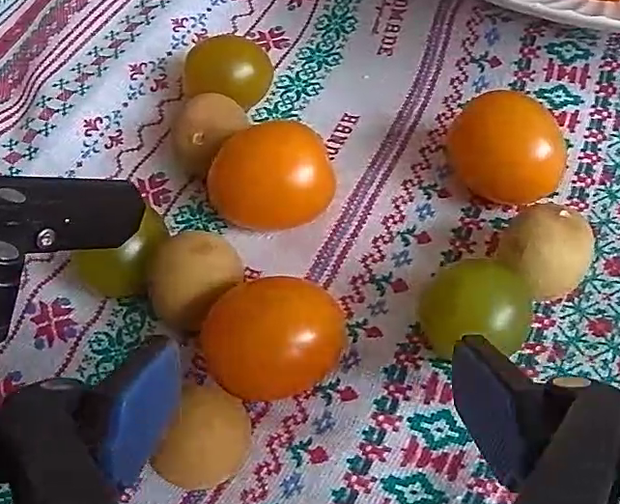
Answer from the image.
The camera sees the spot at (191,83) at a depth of 25 cm.
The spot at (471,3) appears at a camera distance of 25 cm.
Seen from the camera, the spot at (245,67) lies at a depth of 24 cm.
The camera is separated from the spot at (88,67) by 27 cm.
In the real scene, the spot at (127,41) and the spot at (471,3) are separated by 14 cm, point to point.
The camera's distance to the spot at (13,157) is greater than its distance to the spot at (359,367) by 6 cm.
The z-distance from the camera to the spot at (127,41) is 28 cm.
